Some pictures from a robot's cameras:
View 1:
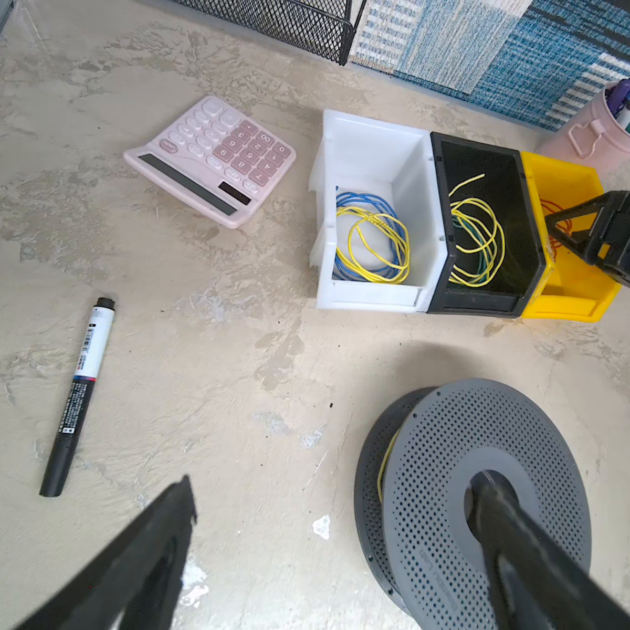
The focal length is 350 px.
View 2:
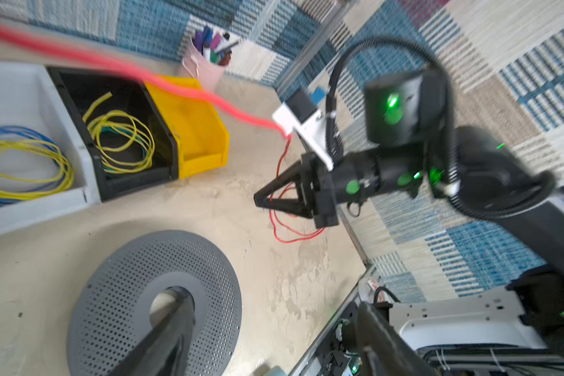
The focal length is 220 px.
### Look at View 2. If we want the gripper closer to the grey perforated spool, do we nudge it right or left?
Left

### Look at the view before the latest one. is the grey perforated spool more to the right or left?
Right

